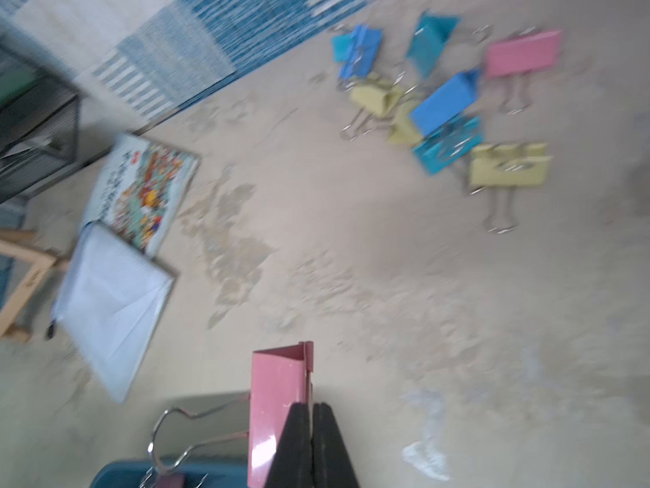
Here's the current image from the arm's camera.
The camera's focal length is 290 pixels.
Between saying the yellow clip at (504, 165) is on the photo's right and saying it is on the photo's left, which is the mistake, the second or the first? the second
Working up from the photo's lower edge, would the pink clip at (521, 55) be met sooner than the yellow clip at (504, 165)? no
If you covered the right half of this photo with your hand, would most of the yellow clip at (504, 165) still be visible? no
